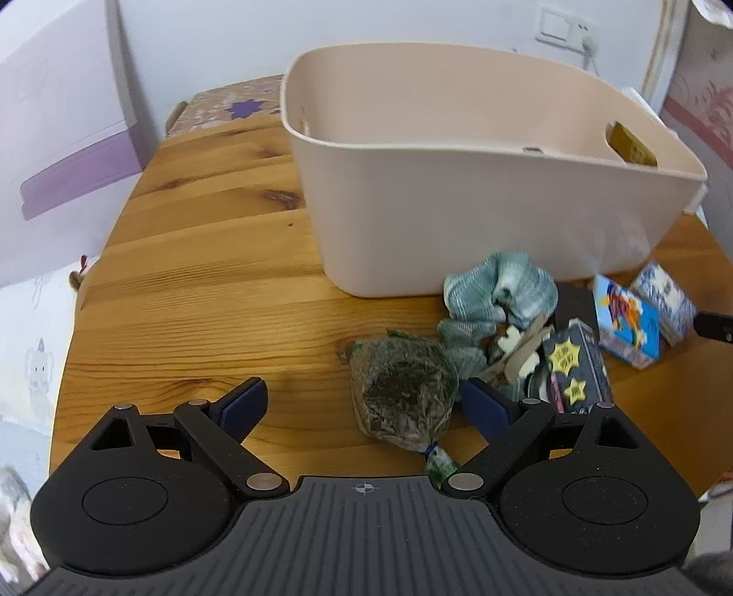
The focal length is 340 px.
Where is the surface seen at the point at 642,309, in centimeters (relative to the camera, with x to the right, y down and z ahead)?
(20.3, 0.7, 18.8)

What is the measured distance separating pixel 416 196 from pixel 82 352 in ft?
0.889

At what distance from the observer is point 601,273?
217 millimetres

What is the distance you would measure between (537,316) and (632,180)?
0.307ft

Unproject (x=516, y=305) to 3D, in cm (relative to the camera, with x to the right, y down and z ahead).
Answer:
(8.1, 0.3, 16.9)

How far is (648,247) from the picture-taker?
19.3 centimetres

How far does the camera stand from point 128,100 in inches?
16.67

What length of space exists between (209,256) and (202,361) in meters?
0.094

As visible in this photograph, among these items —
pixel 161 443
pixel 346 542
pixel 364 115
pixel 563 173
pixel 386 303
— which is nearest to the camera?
pixel 346 542

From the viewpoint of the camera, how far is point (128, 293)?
23.6cm

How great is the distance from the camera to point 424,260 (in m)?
0.179

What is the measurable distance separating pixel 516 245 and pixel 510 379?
0.232 ft

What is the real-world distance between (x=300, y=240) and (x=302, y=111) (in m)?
0.099

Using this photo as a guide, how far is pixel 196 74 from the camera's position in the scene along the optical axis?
18.78 inches

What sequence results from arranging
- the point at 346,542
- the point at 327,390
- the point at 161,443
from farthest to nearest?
the point at 327,390 → the point at 161,443 → the point at 346,542

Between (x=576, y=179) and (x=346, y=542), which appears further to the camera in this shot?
(x=576, y=179)

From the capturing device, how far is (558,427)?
82mm

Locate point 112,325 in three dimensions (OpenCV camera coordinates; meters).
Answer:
(-0.200, 0.020, 0.218)

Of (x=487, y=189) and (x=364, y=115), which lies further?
(x=364, y=115)

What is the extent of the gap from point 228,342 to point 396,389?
11.7 cm

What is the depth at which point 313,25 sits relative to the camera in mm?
450

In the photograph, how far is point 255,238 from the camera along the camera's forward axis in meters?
0.263

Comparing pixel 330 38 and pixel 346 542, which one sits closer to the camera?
pixel 346 542
